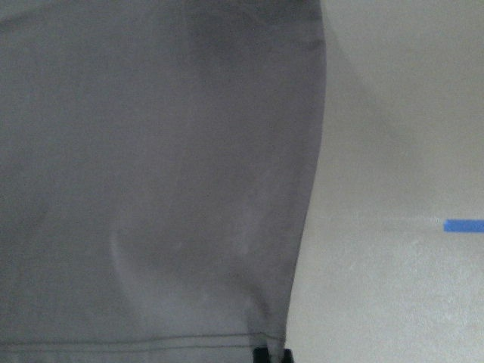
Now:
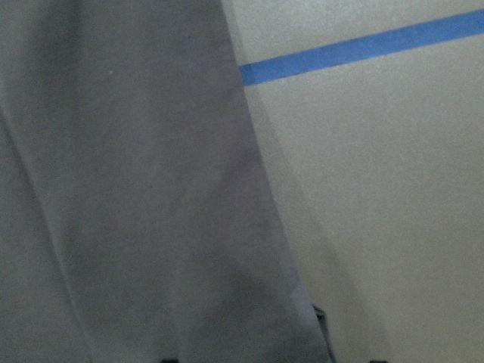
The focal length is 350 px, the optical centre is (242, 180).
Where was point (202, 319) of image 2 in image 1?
out of view
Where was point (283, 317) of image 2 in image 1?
out of view
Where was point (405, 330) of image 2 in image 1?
out of view
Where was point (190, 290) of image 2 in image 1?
out of view
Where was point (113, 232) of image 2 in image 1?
out of view
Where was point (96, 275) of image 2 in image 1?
out of view
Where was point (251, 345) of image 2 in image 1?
out of view
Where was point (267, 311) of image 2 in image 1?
out of view
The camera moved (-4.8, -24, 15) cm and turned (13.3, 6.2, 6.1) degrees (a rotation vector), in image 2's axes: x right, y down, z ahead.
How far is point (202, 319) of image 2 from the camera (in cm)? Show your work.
Match in image 1: out of view, so can't triangulate
Depth by eye: about 16.1 cm
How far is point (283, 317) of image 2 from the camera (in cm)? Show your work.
Match in image 1: out of view, so can't triangulate
Depth by eye: about 15.5 cm
